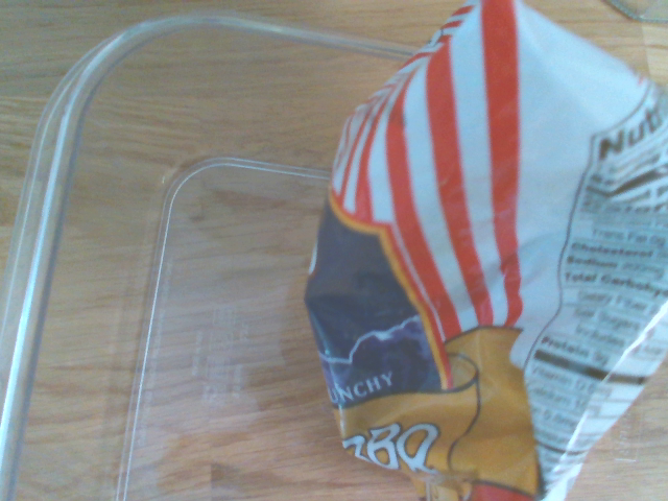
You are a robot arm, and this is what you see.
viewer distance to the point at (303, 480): 23.8 centimetres
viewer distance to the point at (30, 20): 25.2 centimetres
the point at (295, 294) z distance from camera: 25.0 centimetres
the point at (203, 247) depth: 24.9 centimetres
